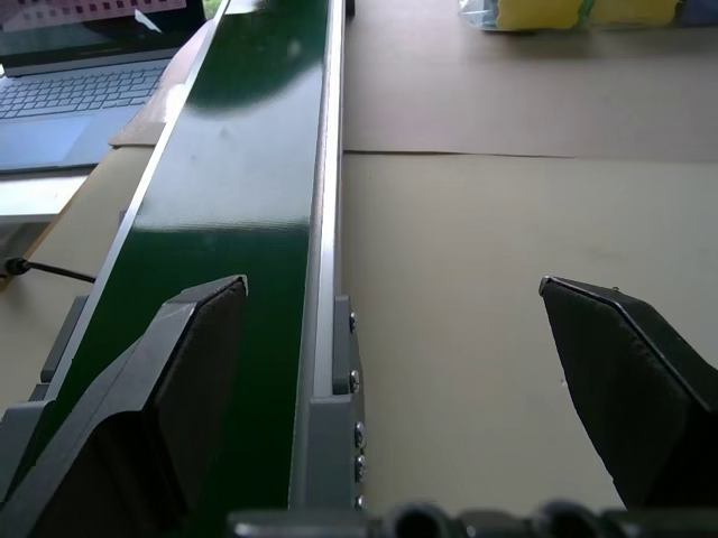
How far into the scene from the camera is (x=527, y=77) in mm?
360

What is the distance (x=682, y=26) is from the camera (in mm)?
387

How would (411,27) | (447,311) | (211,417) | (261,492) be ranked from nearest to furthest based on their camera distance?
1. (211,417)
2. (261,492)
3. (447,311)
4. (411,27)

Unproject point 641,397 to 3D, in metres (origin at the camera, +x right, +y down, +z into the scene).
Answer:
(0.045, 0.020, 0.070)

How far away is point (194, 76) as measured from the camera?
270 millimetres

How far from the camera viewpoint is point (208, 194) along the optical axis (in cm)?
20.2

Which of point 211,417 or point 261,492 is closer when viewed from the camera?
point 211,417

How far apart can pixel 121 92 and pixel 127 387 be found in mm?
541

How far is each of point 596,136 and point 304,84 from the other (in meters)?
0.202

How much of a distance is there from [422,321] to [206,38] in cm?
24.2

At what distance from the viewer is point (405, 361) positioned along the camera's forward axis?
0.672 ft

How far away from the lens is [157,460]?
6.2 centimetres

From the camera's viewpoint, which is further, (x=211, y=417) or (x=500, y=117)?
(x=500, y=117)

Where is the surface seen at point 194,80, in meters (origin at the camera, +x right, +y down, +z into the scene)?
(-0.100, -0.116, 0.267)

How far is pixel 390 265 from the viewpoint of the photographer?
24.5 cm

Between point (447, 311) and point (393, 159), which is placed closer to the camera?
point (447, 311)

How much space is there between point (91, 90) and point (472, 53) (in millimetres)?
435

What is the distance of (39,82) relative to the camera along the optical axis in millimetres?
558

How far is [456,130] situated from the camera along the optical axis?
0.322 metres

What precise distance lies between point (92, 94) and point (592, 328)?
592 millimetres

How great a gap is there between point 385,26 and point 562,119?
0.730 ft

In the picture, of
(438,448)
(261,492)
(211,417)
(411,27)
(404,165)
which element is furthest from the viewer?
(411,27)

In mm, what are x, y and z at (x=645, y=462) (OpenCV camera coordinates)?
(45, 30, 68)
